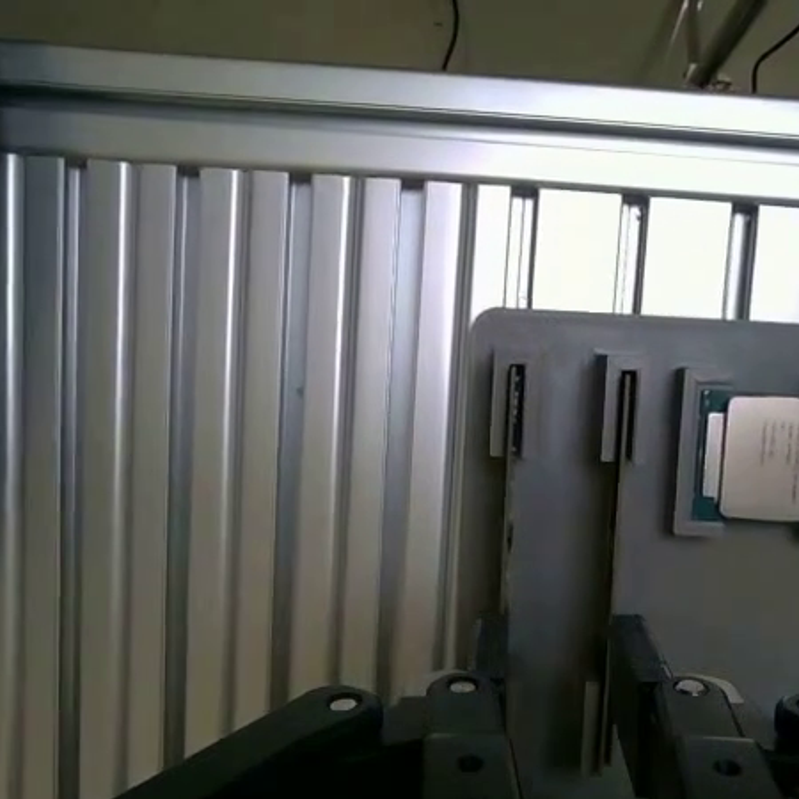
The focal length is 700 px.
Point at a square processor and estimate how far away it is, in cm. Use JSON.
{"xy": [775, 451], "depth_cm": 23.5}
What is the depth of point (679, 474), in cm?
23.9
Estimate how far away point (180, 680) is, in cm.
26.3
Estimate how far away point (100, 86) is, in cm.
24.2
